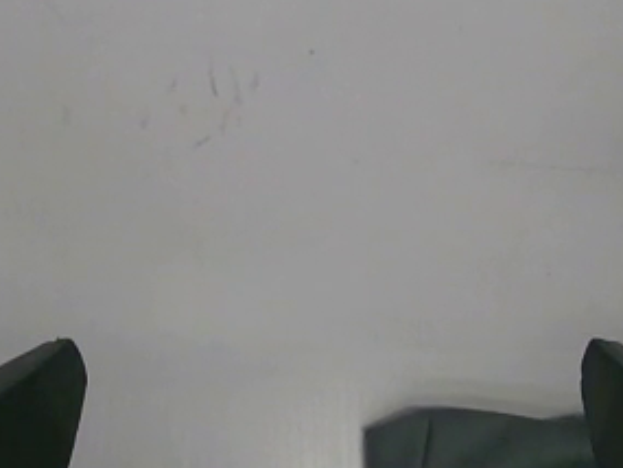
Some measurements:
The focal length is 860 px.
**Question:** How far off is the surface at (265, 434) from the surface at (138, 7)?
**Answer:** 8.5in.

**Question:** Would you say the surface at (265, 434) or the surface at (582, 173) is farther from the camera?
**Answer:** The surface at (582, 173).

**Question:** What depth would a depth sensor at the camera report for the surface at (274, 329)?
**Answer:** 15.6in.

